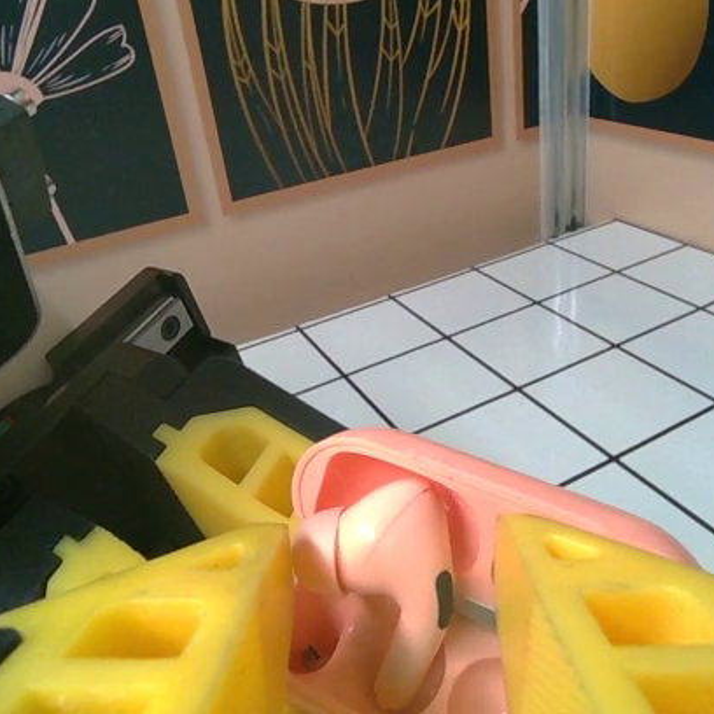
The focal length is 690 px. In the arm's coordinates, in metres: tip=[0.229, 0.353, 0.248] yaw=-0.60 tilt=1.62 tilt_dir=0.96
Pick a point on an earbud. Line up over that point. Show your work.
Earbud: pixel (401, 574)
Where the gripper would land: (389, 556)
Gap right in the picture: about 0.001 m
Gap up in the picture: about -0.004 m
Picture right, in the arm's axes = (cos(yaw), sin(yaw)) = (cos(-0.60), sin(-0.60)) = (0.825, -0.565)
Picture up, in the arm's axes = (-sin(yaw), cos(yaw)) = (0.565, 0.825)
Move = gap right * picture right + gap up * picture up = 0.001 * (0.825, -0.565) + (-0.004) * (0.565, 0.825) = (-0.001, -0.004) m
Goal = tip + move = (0.229, 0.353) + (-0.001, -0.004) = (0.228, 0.349) m
Length of the move = sqrt((-0.001)^2 + (-0.004)^2) = 0.004 m
Lined up before moving (within 0.02 m)? 0.004 < 0.02, so yes
